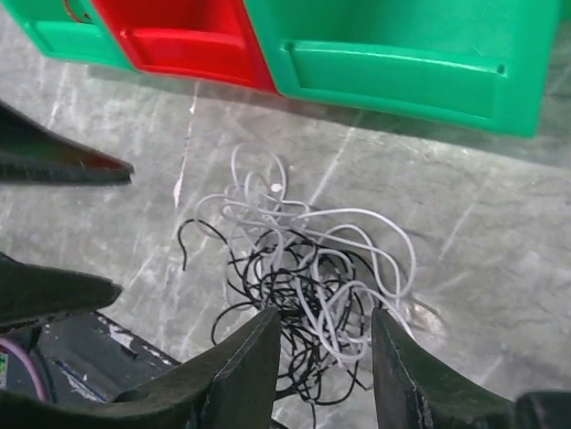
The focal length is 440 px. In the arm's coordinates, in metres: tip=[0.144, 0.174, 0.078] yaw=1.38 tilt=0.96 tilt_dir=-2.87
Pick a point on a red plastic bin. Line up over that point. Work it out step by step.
Red plastic bin: pixel (203, 39)
Going straight down, the gripper lands at: (413, 294)
Error right in the image ≈ -0.095 m
Error up in the image ≈ 0.128 m
Image right, in the arm's axes = (cos(yaw), sin(yaw)) = (cos(1.38), sin(1.38)) = (0.190, 0.982)
Image up, in the arm's axes = (-sin(yaw), cos(yaw)) = (-0.982, 0.190)
Move = error right × image right + error up × image up = -0.095 × (0.190, 0.982) + 0.128 × (-0.982, 0.190) = (-0.144, -0.069) m
Goal = tip + move = (0.144, 0.174) + (-0.144, -0.069) = (0.000, 0.105) m
Length of the move = √((-0.144)² + (-0.069)²) = 0.160 m
Lined up to begin with (within 0.02 m)? 0.160 ≥ 0.02, so no
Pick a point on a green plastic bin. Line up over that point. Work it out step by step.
Green plastic bin: pixel (455, 61)
Going straight down, the gripper lands at: (413, 294)
Error right in the image ≈ 0.035 m
Error up in the image ≈ 0.089 m
Image right, in the arm's axes = (cos(yaw), sin(yaw)) = (cos(1.38), sin(1.38)) = (0.190, 0.982)
Image up, in the arm's axes = (-sin(yaw), cos(yaw)) = (-0.982, 0.190)
Move = error right × image right + error up × image up = 0.035 × (0.190, 0.982) + 0.089 × (-0.982, 0.190) = (-0.081, 0.051) m
Goal = tip + move = (0.144, 0.174) + (-0.081, 0.051) = (0.063, 0.225) m
Length of the move = √((-0.081)² + 0.051²) = 0.096 m
Lined up to begin with (within 0.02 m)? 0.096 ≥ 0.02, so no
